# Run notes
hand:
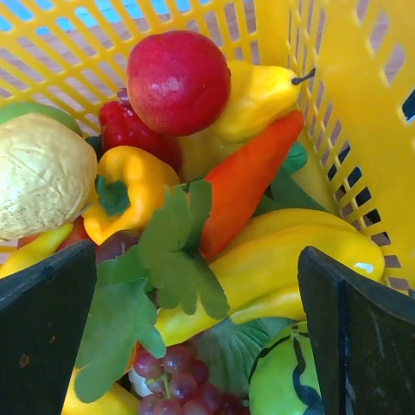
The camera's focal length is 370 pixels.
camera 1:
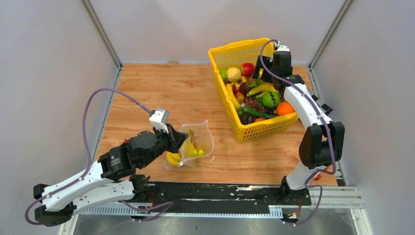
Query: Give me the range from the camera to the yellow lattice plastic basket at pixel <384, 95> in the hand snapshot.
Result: ~6.6 inches.
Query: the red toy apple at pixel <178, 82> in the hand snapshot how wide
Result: ~2.7 inches.
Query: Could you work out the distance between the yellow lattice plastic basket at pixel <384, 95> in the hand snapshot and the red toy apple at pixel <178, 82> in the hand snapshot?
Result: ~5.0 inches.
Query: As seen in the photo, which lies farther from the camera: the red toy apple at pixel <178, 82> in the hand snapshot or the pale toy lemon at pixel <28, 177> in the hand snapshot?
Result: The red toy apple.
